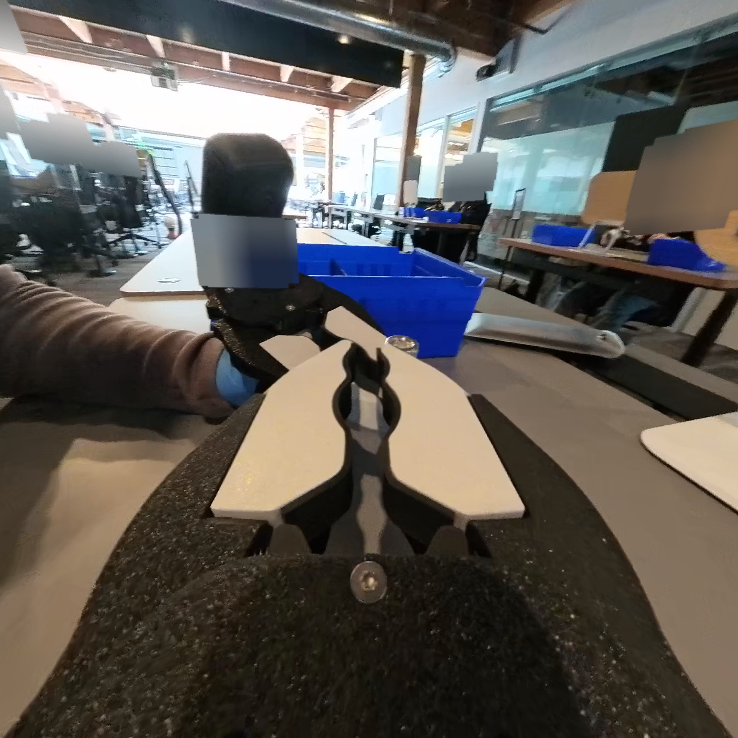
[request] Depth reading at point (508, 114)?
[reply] 4.71 meters
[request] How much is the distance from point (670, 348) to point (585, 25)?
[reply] 3.82 meters
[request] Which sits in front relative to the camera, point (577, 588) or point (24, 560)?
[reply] point (577, 588)
